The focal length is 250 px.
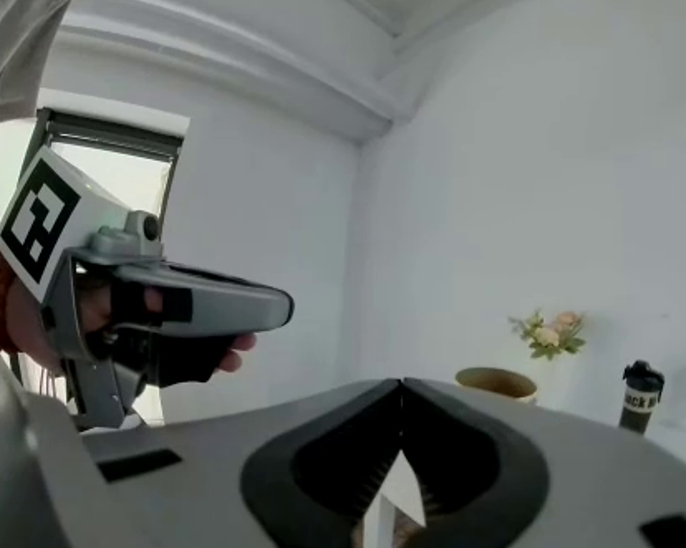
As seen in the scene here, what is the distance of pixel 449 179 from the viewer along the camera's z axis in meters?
0.980

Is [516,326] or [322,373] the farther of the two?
[322,373]

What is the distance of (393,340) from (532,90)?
1.282m

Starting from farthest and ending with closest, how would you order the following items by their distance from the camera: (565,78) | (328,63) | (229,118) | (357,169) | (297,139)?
(357,169), (297,139), (229,118), (328,63), (565,78)

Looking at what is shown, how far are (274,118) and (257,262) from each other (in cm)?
85.3

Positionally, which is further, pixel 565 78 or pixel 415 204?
pixel 415 204

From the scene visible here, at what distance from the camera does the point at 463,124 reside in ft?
3.054

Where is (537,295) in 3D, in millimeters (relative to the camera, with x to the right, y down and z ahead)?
(610, 80, 639)

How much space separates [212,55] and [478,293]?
177.2 centimetres

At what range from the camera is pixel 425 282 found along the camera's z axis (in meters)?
1.058

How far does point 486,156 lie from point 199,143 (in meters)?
1.416

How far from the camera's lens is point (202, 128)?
119.6cm

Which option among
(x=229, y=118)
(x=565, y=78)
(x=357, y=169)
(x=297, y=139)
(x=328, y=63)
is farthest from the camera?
(x=357, y=169)

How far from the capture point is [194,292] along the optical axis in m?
0.114

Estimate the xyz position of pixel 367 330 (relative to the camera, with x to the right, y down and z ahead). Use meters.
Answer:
(0.128, 0.317, 1.389)

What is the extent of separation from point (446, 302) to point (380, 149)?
104.6 cm

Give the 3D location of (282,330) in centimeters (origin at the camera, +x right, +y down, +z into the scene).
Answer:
(-34.6, 31.8, 143.2)

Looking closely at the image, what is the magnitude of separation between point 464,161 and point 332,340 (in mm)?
1253

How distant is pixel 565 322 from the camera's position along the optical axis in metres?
0.467

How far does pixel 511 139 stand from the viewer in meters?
0.730

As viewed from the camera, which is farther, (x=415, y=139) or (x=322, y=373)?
(x=322, y=373)

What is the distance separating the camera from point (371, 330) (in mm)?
1351

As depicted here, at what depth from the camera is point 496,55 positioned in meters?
0.767
